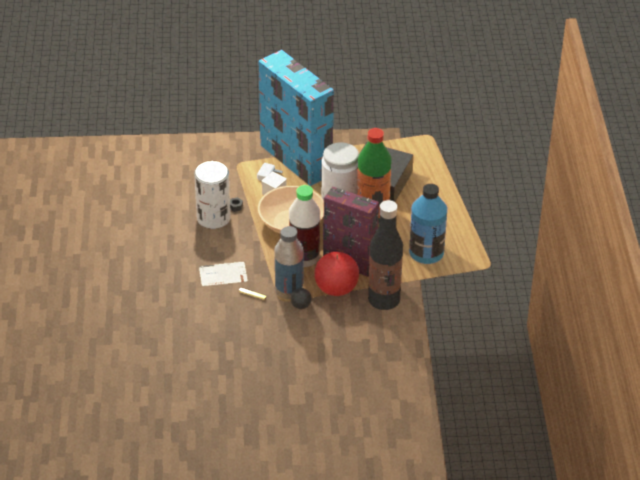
Input: How far is the bottle at pixel column 374, row 169 to the can at pixel column 212, row 195?
Output: About 0.31 metres
Input: Give me the range from the camera to the bottle at pixel column 374, row 169.
Output: About 3.25 metres
Input: Could you check if the jar at pixel column 340, row 168 is closer to the camera than 2 metres? Reply YES or NO.
Output: NO
Input: Quick one: depth of the can at pixel column 212, row 195?
Output: About 3.27 metres
Input: Does pixel column 315, row 182 lie beyond 7 metres of the camera? Reply YES or NO.
Output: NO
Input: what depth is pixel column 431, row 212 at
Output: About 3.18 metres
